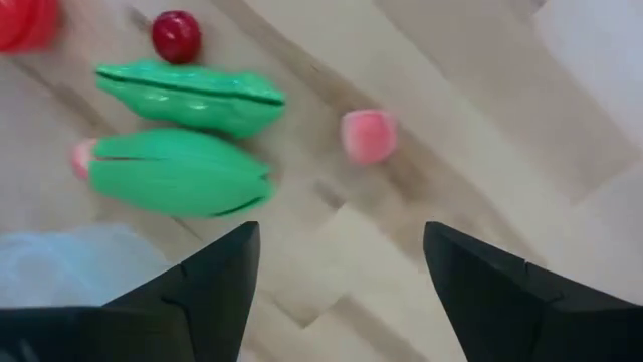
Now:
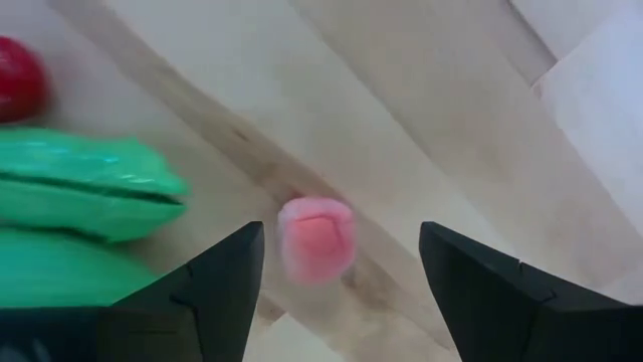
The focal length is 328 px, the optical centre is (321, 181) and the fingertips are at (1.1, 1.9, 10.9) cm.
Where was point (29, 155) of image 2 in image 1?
[192, 81]
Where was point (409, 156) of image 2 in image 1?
[436, 80]
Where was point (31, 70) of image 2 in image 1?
[193, 30]
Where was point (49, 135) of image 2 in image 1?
[204, 70]
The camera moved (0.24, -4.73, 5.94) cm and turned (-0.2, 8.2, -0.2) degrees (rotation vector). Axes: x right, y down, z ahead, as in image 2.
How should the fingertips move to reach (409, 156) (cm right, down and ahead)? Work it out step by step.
In image 1: (436, 80)
Lens distortion: small
With the camera's turn undone = (436, 80) rotated by (0.2, -8.2, 0.2) degrees = (386, 83)
Disparity in y = 83 − 156 = -73 px
Pixels from centre = 83 − 181 = -98 px
Depth = (focal length × move down − pixels from centre × move ahead) ÷ disparity = (328 × (-4.73) − (-98) × 5.94) ÷ (-73) = (-1551.44 − (-582.12)) ÷ (-73) = -969.32 ÷ (-73) = 13.3 cm
Right of the camera = (x − centre x) × depth ÷ focal length = (409 − 321) × 13.3 ÷ 328 = 3.6 cm
Down from the camera = (y − centre y) × depth ÷ focal length = (156 − 181) × 13.3 ÷ 328 = -1.0 cm
Offset = (right, down, depth) − fingertips = (3.6, -1.0, 13.3) − (1.1, 1.9, 10.9) = (2.5, -2.9, 2.4) cm
Is that point where the fingertips would close? no
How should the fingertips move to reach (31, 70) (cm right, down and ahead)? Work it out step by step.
In image 1: (193, 30)
Lens distortion: small
With the camera's turn undone = (193, 30) rotated by (0.2, -8.2, 0.2) degrees = (136, 17)
Disparity in x = 136 − 31 = 105 px
Pixels from centre = 136 − 321 = -185 px
Depth = (focal length × move right − pixels from centre × move ahead) ÷ disparity = (328 × 0.24 − (-185) × 5.94) ÷ 105 = (78.72 − (-1098.9)) ÷ 105 = 1177.62 ÷ 105 = 11.2 cm
Right of the camera = (x − centre x) × depth ÷ focal length = (31 − 321) × 11.2 ÷ 328 = -9.9 cm
Down from the camera = (y − centre y) × depth ÷ focal length = (70 − 181) × 11.2 ÷ 328 = -3.8 cm
Offset = (right, down, depth) − fingertips = (-9.9, -3.8, 11.2) − (1.1, 1.9, 10.9) = (-11.0, -5.7, 0.3) cm
Is that point where the fingertips would close? no
